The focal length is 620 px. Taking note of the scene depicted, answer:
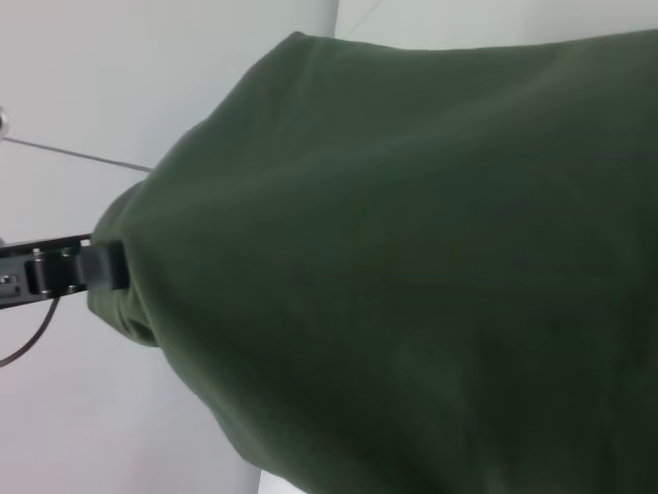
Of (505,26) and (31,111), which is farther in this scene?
(31,111)

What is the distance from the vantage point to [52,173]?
0.72 meters

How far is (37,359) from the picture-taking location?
0.71 m

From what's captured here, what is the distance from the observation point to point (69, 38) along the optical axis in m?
0.73

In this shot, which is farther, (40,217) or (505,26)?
(40,217)

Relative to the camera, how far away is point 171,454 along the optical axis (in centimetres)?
76.6

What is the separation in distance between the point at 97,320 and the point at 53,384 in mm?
84

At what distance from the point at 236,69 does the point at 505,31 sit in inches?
17.94

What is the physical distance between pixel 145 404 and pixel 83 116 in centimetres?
34.7

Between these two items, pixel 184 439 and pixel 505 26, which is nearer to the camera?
pixel 505 26

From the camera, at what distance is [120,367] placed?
0.74m

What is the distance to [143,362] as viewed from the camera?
75.0 centimetres

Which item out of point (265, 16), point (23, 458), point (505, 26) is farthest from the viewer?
point (265, 16)

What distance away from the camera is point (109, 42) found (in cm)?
74.3

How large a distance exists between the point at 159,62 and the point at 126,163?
13.0 centimetres

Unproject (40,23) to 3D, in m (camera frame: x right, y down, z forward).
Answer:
(-0.336, -0.258, 0.717)

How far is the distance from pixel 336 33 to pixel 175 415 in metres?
0.52

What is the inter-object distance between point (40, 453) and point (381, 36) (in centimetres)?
59.1

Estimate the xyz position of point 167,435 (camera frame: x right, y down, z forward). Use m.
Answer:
(-0.204, 0.227, 0.764)

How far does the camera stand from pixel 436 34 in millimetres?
514

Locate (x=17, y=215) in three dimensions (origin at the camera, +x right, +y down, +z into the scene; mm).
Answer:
(-354, -38, 703)

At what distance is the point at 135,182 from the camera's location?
0.75 m

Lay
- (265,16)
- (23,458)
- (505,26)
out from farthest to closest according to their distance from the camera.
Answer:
(265,16), (23,458), (505,26)
